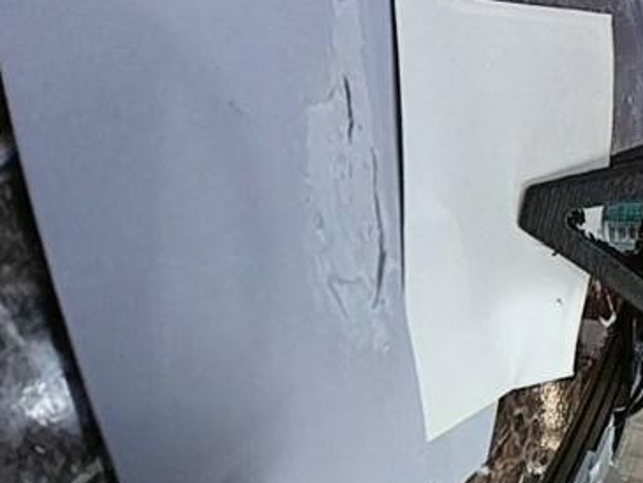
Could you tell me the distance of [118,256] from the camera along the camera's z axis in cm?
8.7

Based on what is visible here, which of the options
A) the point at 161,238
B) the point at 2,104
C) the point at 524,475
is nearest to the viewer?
the point at 2,104

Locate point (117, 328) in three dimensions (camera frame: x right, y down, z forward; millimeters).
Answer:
(-31, 13, 88)

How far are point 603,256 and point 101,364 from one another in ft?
0.53

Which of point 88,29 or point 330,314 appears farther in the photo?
point 330,314

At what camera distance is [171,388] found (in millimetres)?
96

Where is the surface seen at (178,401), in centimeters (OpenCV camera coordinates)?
(-2.4, 2.7, 9.8)

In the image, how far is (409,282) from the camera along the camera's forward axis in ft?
0.51

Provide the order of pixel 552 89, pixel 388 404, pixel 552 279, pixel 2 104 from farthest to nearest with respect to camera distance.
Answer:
pixel 552 279 → pixel 552 89 → pixel 388 404 → pixel 2 104

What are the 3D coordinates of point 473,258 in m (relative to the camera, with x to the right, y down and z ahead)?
(0.047, 0.005, 0.183)

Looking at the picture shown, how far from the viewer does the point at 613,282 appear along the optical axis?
0.617 ft

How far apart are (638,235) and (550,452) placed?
134mm

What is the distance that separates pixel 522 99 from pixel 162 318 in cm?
13.3

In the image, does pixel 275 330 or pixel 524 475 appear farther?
pixel 524 475

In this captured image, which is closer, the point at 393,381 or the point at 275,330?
the point at 275,330

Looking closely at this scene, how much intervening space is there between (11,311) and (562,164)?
16.5 cm

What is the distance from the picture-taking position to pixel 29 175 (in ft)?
0.25

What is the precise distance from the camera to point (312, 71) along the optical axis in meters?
0.12

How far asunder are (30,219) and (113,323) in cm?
2.1

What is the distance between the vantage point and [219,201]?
0.338 feet

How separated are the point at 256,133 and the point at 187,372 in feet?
0.15

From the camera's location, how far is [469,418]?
192mm

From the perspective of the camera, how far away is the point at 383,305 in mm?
145
